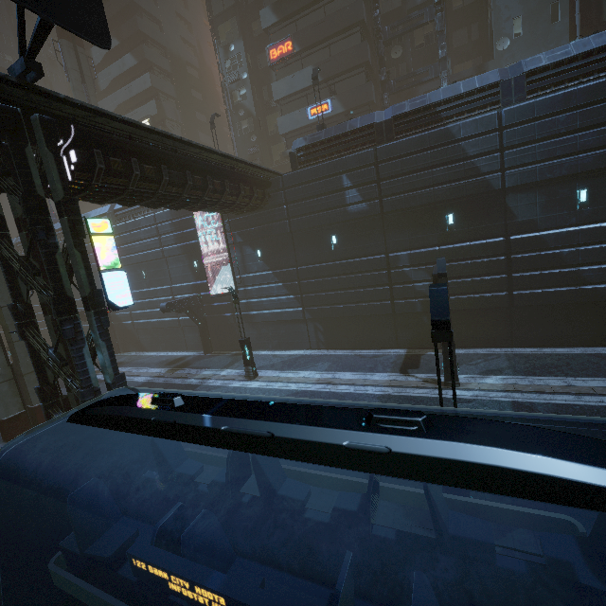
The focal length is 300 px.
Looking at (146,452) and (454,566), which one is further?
(146,452)

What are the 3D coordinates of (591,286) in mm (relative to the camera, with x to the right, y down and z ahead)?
(13686, -787, 14383)

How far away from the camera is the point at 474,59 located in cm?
2769

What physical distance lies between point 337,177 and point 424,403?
1328cm

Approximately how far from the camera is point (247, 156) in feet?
106

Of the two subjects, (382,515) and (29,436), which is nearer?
(29,436)

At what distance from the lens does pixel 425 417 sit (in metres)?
2.45

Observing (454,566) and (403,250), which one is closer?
(454,566)

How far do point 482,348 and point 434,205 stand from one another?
27.4 ft

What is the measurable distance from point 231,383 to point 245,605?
651 inches

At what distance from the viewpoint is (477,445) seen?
217 centimetres

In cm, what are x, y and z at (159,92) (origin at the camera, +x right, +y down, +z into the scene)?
(-1781, -2616, 3762)

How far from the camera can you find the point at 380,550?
3.46 meters

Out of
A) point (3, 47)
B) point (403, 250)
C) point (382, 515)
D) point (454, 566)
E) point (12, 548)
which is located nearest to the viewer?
point (454, 566)

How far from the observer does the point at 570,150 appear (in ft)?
44.8

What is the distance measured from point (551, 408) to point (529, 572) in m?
10.2

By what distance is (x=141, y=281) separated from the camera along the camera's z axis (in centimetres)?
2738

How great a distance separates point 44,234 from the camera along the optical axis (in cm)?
881

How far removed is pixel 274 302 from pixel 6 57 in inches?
2498

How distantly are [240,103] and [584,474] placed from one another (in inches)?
1480

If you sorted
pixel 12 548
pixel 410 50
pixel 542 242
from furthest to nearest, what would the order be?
pixel 410 50, pixel 542 242, pixel 12 548

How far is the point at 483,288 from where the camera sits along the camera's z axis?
53.2ft

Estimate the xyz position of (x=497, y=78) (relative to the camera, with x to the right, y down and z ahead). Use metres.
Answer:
(9.40, -10.87, 14.64)
